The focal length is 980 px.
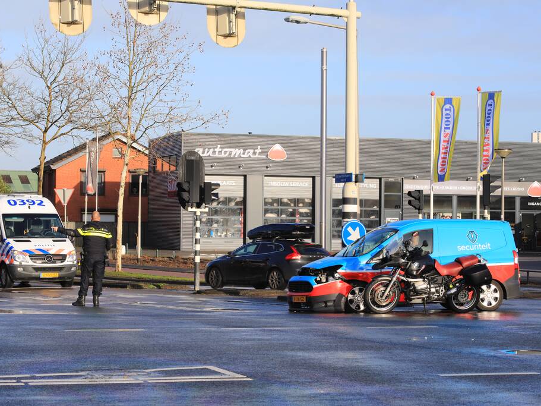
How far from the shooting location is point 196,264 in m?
23.9

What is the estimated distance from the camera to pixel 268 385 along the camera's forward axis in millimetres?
8617

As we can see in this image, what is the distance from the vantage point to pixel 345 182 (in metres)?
21.6

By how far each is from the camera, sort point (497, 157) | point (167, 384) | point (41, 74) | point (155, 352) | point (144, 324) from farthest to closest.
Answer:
point (497, 157), point (41, 74), point (144, 324), point (155, 352), point (167, 384)

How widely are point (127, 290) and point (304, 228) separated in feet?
16.5

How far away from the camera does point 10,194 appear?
27621mm

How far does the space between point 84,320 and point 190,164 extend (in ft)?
28.9

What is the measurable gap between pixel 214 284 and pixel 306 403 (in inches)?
750

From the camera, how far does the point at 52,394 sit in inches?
315

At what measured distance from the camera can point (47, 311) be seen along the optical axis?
17043 millimetres

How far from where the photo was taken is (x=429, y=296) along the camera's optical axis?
17.9 meters

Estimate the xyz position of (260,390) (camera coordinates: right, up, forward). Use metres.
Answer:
(-0.09, -1.60, 8.35)

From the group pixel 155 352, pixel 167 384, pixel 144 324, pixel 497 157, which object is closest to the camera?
pixel 167 384

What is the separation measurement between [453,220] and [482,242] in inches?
27.8

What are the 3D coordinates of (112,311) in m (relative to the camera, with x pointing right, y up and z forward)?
(-2.81, -1.92, 17.35)

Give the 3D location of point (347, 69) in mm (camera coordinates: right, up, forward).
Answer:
(1686, 2918, 21329)

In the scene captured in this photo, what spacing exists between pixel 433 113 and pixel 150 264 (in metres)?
15.4

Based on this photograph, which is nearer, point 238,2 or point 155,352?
point 155,352

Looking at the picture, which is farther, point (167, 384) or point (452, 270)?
point (452, 270)

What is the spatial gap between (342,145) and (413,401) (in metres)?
51.0

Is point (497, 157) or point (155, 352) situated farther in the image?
point (497, 157)

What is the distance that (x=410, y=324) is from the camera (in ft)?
49.8

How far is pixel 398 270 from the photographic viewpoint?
695 inches
